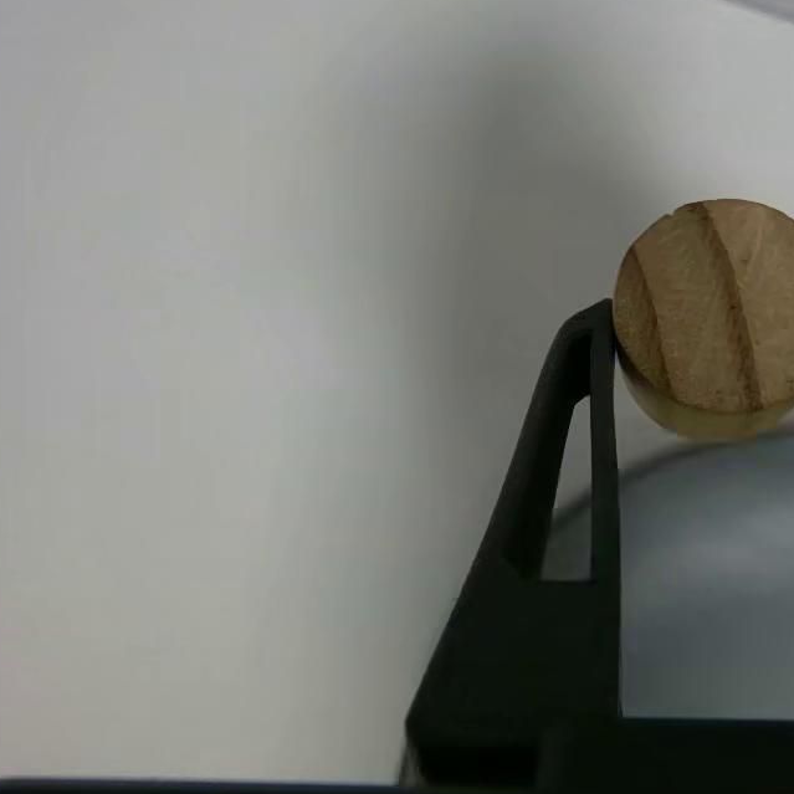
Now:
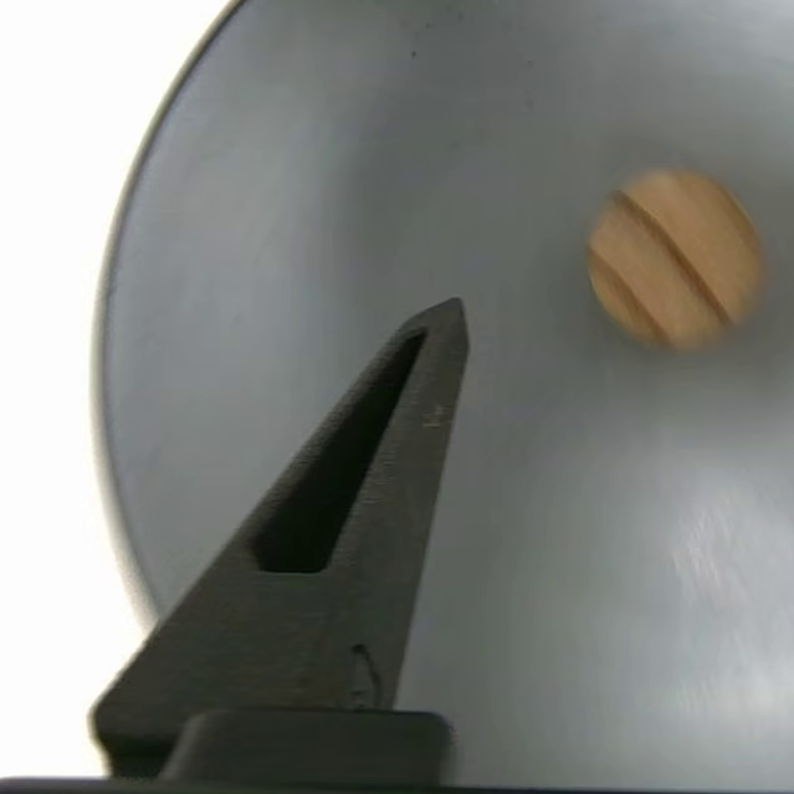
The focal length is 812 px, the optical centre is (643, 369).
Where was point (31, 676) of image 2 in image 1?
out of view
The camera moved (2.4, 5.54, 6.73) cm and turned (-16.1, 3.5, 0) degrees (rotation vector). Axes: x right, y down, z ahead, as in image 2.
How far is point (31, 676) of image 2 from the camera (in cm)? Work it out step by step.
Same point in image 1: out of view, so can't triangulate
Depth by eye ≈ 19.8 cm
